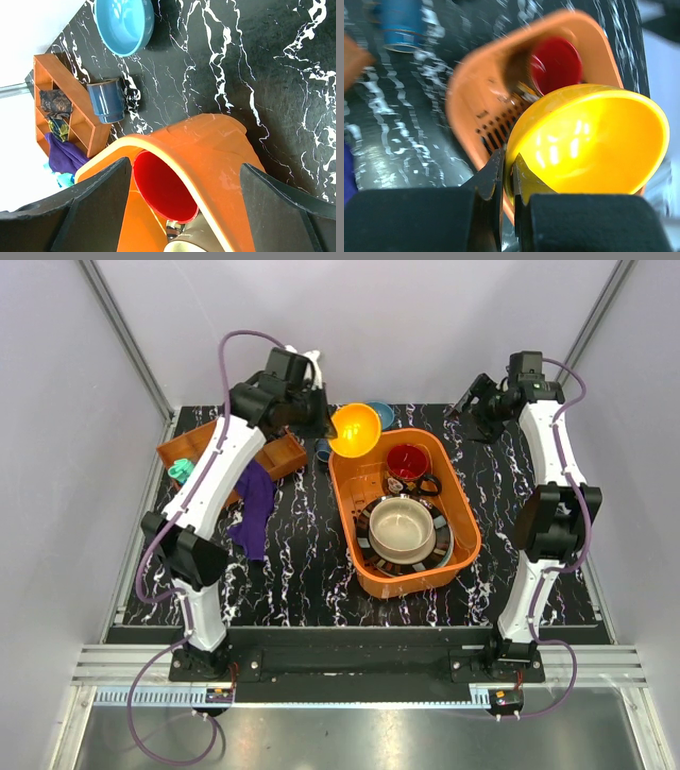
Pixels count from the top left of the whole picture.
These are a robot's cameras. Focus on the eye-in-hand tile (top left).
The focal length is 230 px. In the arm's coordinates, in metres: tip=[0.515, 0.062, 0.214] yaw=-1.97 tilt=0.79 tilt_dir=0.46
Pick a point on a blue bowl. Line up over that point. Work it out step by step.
Blue bowl: at (123, 20)
Going straight down, the gripper lands at: (278, 104)
Error right in the picture ≈ -0.266 m
Error up in the picture ≈ 0.113 m
Picture right, in the arm's axes = (cos(yaw), sin(yaw)) = (cos(-1.97), sin(-1.97)) = (-0.389, -0.921)
Picture up, in the arm's axes = (-sin(yaw), cos(yaw)) = (0.921, -0.389)
Move = error right * picture right + error up * picture up = -0.266 * (-0.389, -0.921) + 0.113 * (0.921, -0.389) = (0.208, 0.201) m
New position = tip + move = (0.515, 0.062) + (0.208, 0.201) = (0.723, 0.263) m
Length of the move = sqrt(0.208^2 + 0.201^2) = 0.289 m
Lined up to begin with (within 0.02 m)? 0.289 >= 0.02, so no
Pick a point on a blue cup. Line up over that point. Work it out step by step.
Blue cup: at (106, 100)
Going straight down, the gripper lands at: (278, 104)
Error right in the picture ≈ -0.300 m
Error up in the picture ≈ -0.025 m
Picture right, in the arm's axes = (cos(yaw), sin(yaw)) = (cos(-1.97), sin(-1.97)) = (-0.389, -0.921)
Picture up, in the arm's axes = (-sin(yaw), cos(yaw)) = (0.921, -0.389)
Move = error right * picture right + error up * picture up = -0.300 * (-0.389, -0.921) + (-0.025) * (0.921, -0.389) = (0.094, 0.286) m
New position = tip + move = (0.515, 0.062) + (0.094, 0.286) = (0.609, 0.348) m
Length of the move = sqrt(0.094^2 + 0.286^2) = 0.301 m
Lined up to begin with (within 0.02 m)? 0.301 >= 0.02, so no
